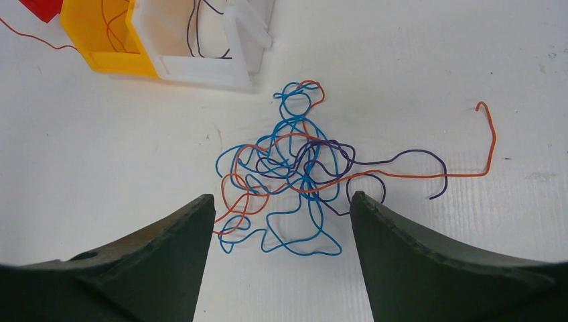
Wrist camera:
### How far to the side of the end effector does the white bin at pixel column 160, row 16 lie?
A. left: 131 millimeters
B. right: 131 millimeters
A

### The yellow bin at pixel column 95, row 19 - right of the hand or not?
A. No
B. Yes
A

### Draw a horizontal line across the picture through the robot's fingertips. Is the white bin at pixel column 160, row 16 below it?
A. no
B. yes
A

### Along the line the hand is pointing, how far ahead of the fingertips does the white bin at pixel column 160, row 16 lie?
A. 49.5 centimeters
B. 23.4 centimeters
B

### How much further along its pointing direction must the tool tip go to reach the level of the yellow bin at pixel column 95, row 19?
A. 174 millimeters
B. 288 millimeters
B

